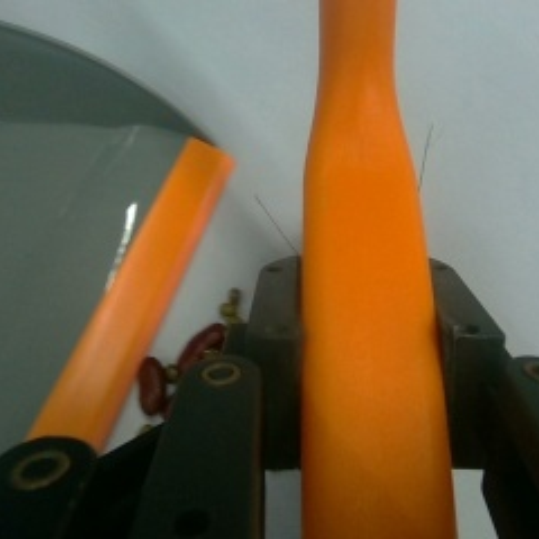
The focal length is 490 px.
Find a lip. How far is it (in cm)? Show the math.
Position in the image: (138, 293)
Edges: (109, 286), (166, 314)
Apparent size = sqrt((166 - 109)**2 + (314 - 286)**2) = 64 px
Actual size ~ 1.8 cm
Distance from the camera = focal length * actual size / apparent size = 490 * 1.8 / 64 = 13.8 cm
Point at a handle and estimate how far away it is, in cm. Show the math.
Position in the image: (360, 225)
Edges: (302, 272), (430, 268)
Apparent size = sqrt((430 - 302)**2 + (272 - 268)**2) = 128 px
Actual size ~ 2.3 cm
Distance from the camera = focal length * actual size / apparent size = 490 * 2.3 / 128 = 8.8 cm
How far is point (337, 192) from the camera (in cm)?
9.4
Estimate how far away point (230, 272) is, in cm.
15.3
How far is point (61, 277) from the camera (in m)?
0.146
